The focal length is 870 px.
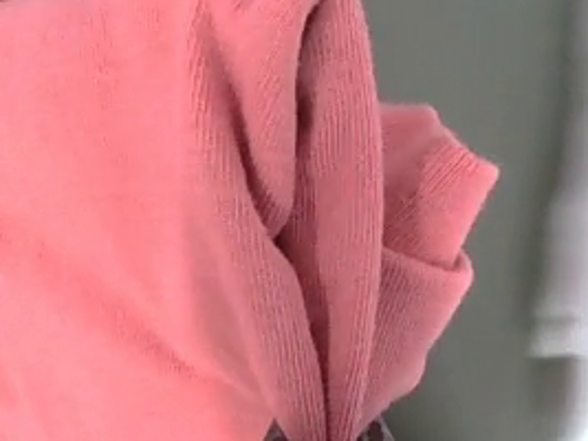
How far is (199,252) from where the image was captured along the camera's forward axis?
13.6 centimetres

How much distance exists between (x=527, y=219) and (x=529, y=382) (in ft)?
0.148

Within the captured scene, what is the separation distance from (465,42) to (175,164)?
0.355 ft

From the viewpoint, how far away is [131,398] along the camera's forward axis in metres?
0.158

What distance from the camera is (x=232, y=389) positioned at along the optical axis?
0.147 meters

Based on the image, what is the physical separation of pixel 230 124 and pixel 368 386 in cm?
4.4

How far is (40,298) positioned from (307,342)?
0.062 meters

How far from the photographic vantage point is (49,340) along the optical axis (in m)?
0.163

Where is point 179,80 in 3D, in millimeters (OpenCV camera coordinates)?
(-17, -20, 132)

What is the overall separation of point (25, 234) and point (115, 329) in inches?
0.92

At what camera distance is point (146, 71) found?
0.453ft

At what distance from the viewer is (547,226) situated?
0.224 metres

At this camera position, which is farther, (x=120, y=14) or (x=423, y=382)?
(x=423, y=382)

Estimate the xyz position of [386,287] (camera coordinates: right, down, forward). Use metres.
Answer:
(0.015, 0.011, 0.136)

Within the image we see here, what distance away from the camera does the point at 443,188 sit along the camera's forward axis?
0.142 metres

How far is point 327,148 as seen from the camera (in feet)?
0.421

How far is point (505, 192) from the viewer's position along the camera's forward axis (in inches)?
8.75

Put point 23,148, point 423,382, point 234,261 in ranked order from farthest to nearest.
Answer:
point 423,382 → point 23,148 → point 234,261

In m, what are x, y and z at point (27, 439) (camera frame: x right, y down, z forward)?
(-0.053, 0.044, 0.172)

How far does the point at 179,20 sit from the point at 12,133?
1.59 inches

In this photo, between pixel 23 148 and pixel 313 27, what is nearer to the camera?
pixel 313 27

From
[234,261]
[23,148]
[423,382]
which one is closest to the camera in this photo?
[234,261]
